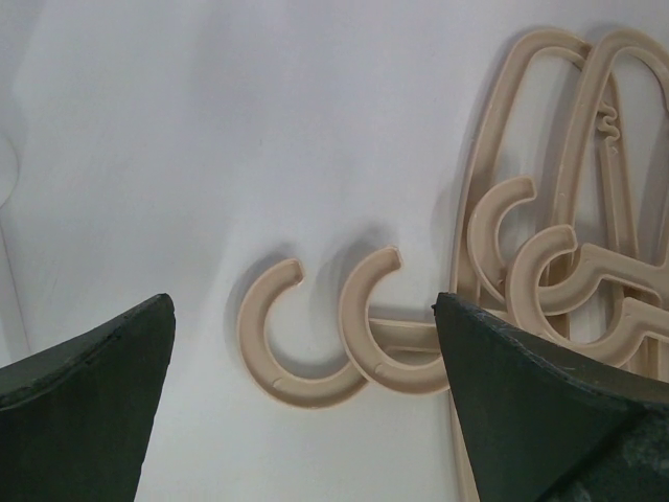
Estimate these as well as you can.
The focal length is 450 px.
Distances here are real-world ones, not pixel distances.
Point (508,147) and point (181,88) are 20.4 centimeters apart.
Point (175,267) and point (601,432) are 20.7 centimeters apart.
Point (491,80) and point (468,103) are 2.5 centimeters apart.
Between point (175,267) and point (468,103), the more distant from the lens is point (468,103).
Point (506,338) appears at a camera distance of 10.5 centimeters.
Depth comparison of point (181,88) and point (491,80): the farther is point (491,80).
The distance between the lens and point (508,147) is 29.0 centimeters.
